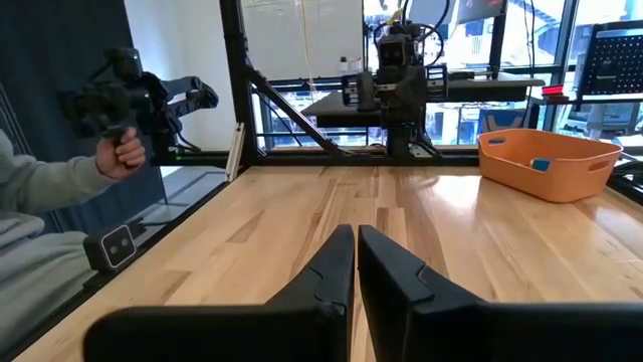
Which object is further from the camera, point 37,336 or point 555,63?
point 555,63

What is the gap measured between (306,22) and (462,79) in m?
2.419

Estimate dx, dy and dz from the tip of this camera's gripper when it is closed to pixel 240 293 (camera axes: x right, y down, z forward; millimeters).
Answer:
(-108, 105, 253)

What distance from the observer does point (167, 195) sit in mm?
2852

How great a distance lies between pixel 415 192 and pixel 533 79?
28.02 inches

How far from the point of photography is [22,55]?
66.29 inches

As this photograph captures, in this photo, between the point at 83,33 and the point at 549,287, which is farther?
the point at 83,33

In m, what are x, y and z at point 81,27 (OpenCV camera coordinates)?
(-1.515, -0.949, 1.993)

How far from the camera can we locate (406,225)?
486 millimetres

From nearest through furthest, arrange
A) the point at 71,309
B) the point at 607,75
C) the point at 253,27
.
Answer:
the point at 71,309, the point at 607,75, the point at 253,27

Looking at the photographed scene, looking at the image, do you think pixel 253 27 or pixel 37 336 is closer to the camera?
pixel 37 336

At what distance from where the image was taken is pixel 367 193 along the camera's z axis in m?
0.609

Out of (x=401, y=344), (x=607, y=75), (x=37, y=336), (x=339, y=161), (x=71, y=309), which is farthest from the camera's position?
(x=607, y=75)

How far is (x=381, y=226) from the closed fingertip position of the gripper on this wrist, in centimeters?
38.6

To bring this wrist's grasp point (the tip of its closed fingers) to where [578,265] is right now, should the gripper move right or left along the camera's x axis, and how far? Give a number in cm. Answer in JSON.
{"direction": "right", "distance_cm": 27.9}

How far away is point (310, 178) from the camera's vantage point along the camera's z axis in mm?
701

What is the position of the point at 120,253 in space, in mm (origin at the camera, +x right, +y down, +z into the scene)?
(-264, 91, 412)

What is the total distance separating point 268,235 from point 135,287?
0.177 m

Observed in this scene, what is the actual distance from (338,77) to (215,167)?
2596 mm

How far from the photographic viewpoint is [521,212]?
50.5cm

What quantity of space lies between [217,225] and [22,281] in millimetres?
241

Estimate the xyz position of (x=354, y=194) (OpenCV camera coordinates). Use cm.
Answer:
(4.8, 2.3, 60.7)

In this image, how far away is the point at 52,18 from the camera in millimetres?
1825

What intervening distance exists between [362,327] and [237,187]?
0.443 metres

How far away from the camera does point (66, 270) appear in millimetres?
435

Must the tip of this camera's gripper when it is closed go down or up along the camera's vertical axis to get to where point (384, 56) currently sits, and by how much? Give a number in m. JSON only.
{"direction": "up", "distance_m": 0.238}

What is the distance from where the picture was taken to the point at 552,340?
3.7 cm
